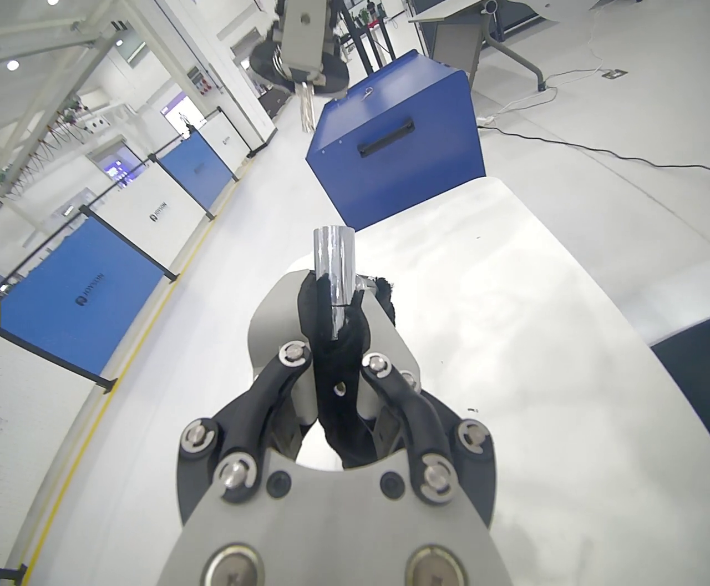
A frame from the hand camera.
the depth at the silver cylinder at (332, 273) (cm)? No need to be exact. ~12 centimeters
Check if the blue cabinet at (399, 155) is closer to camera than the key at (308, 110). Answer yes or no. no
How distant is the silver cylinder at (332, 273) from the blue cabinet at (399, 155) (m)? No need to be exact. ~0.66 meters
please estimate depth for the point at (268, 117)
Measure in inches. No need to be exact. ~238 inches
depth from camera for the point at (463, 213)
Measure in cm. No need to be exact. ~57 centimeters
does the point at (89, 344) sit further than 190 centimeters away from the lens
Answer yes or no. yes
